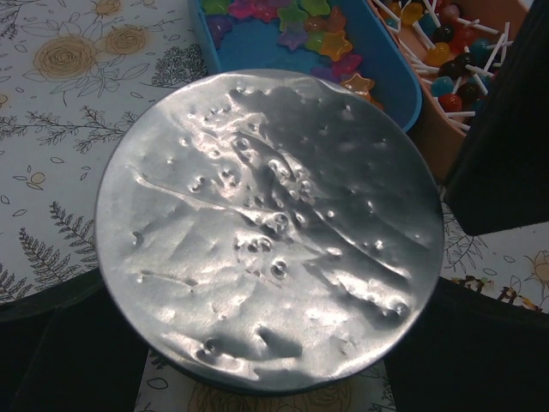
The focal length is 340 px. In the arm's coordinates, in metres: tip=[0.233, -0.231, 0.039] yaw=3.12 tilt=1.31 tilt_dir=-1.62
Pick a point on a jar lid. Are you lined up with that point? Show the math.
Jar lid: at (269, 236)
Spot straight below the gripper: (264, 249)
Error right in the picture ≈ -0.007 m
Error up in the picture ≈ -0.019 m (as if seen from straight overhead; perspective puts the point's pixel above the landing spot)
Picture right, in the arm's axes = (cos(yaw), sin(yaw)) = (cos(3.12), sin(3.12)) = (-1.000, 0.022)
Picture up, in the arm's axes = (-sin(yaw), cos(yaw)) = (-0.022, -1.000)
Move = error right × picture right + error up × picture up = -0.007 × (-1.000, 0.022) + (-0.019) × (-0.022, -1.000) = (0.007, 0.019) m
Target = tip + move = (0.233, -0.231) + (0.007, 0.019) = (0.240, -0.212) m
Length of the move = √(0.007² + 0.019²) = 0.02025 m
Lined up (within 0.02 m)? 0.02025 ≥ 0.02, so no
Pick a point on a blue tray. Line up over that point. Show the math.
Blue tray: at (249, 47)
Spot straight below the gripper: (264, 249)
Error right in the picture ≈ -0.010 m
Error up in the picture ≈ 0.153 m
Picture right, in the arm's axes = (cos(yaw), sin(yaw)) = (cos(3.12), sin(3.12)) = (-1.000, 0.022)
Picture up, in the arm's axes = (-sin(yaw), cos(yaw)) = (-0.022, -1.000)
Move = error right × picture right + error up × picture up = -0.010 × (-1.000, 0.022) + 0.153 × (-0.022, -1.000) = (0.007, -0.153) m
Target = tip + move = (0.233, -0.231) + (0.007, -0.153) = (0.240, -0.384) m
Length of the move = √(0.007² + (-0.153)²) = 0.153 m
Lined up before moving (within 0.02 m)? 0.153 ≥ 0.02, so no
